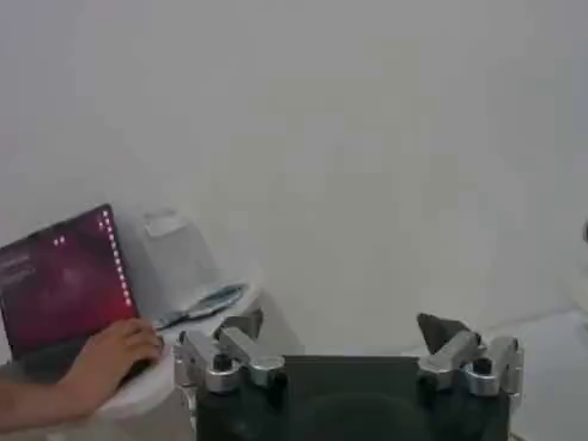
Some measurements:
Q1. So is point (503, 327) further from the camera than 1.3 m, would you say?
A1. no

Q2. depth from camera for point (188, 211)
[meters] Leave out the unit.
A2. 0.793

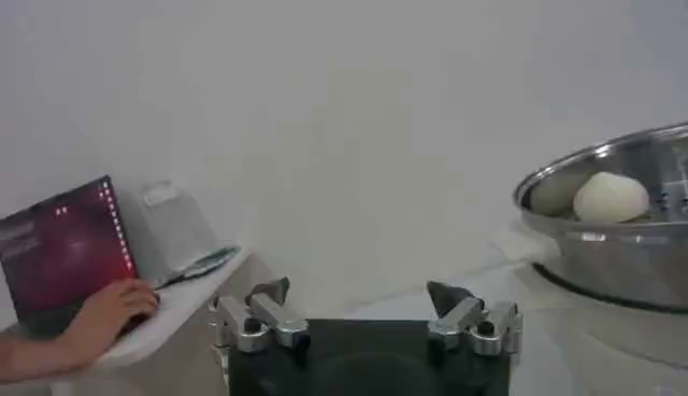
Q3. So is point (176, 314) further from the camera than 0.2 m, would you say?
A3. yes

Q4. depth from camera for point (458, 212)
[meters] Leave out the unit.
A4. 0.697

